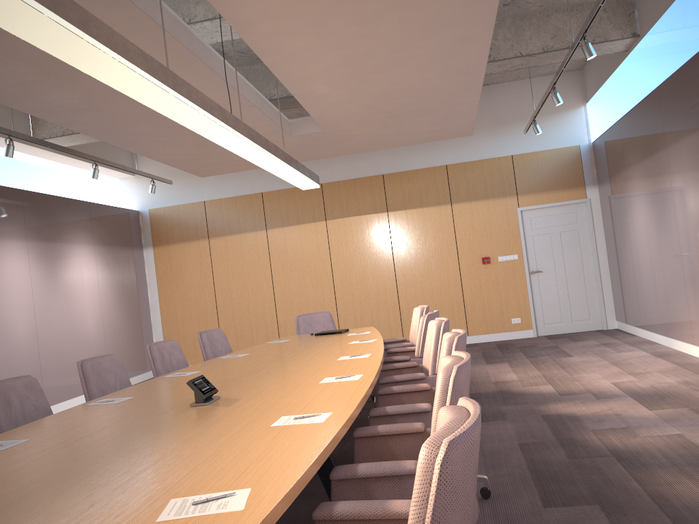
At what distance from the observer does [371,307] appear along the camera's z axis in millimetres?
10417

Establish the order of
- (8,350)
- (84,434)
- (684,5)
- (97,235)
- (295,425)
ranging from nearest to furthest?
1. (295,425)
2. (84,434)
3. (684,5)
4. (8,350)
5. (97,235)

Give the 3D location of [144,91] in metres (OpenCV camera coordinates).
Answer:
(-1.04, -0.87, 3.08)

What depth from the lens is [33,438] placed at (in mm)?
2894

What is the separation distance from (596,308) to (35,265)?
27.8 feet

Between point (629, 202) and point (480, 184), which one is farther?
point (480, 184)

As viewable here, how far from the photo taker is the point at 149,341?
10.9 meters

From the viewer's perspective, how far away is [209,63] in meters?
4.74

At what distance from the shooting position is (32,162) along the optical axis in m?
8.85

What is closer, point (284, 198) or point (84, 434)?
point (84, 434)

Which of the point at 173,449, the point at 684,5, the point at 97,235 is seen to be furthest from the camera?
the point at 97,235

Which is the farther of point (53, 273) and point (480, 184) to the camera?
point (480, 184)

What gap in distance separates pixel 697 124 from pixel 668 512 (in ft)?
14.2

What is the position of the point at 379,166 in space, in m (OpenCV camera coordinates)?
(0.51, -1.65, 10.42)

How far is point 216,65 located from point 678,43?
4.59 meters

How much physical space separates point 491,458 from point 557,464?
0.45 metres

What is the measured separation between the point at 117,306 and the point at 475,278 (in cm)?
596

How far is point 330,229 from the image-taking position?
34.6ft

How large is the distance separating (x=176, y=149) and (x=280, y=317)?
4.29 m

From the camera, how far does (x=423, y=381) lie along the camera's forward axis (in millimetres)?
4118

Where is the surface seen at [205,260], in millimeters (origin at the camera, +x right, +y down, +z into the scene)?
(-2599, -18, 10897)

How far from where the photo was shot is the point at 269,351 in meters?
5.62

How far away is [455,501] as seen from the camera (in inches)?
52.4
